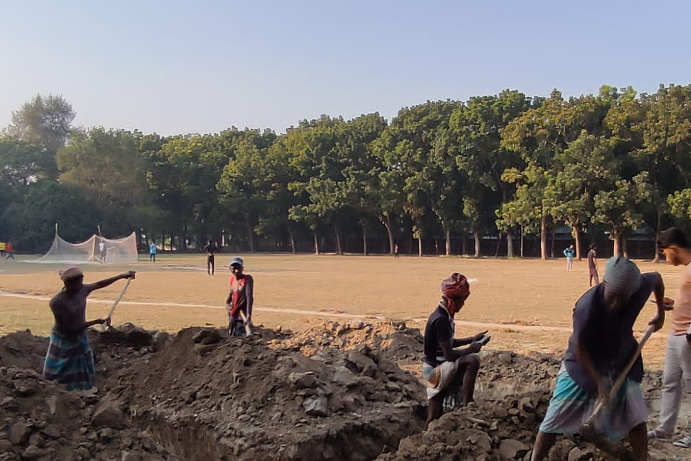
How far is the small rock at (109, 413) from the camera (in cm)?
476.6
